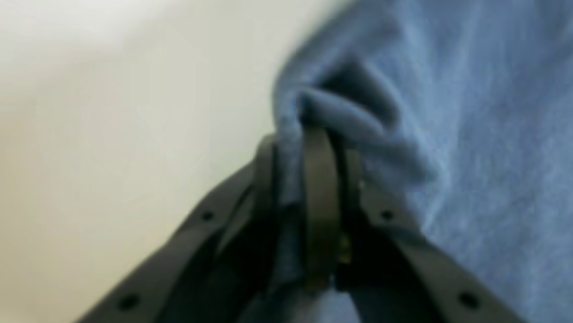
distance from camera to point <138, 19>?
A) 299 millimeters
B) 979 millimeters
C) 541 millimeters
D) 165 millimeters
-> D
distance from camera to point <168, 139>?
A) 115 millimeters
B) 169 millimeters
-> B
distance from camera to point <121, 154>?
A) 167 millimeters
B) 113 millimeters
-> A
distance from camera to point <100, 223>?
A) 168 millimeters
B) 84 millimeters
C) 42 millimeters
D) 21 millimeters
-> A
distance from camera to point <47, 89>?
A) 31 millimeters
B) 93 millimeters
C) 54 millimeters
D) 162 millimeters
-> D
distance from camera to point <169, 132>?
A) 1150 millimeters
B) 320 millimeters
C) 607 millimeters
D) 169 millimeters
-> D
